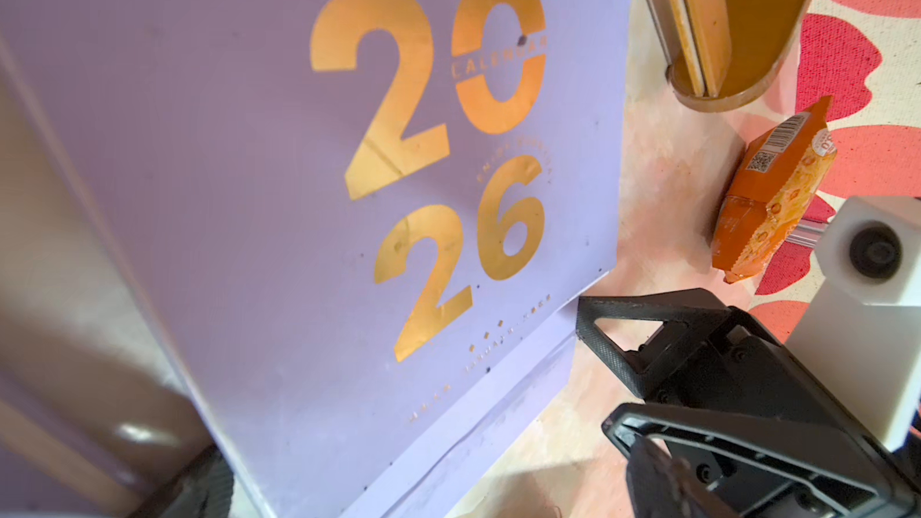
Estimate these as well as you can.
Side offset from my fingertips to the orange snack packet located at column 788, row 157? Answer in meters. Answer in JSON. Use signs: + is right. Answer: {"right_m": 0.269}
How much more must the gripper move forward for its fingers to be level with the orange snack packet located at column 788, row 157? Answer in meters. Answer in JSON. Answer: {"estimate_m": 0.218}
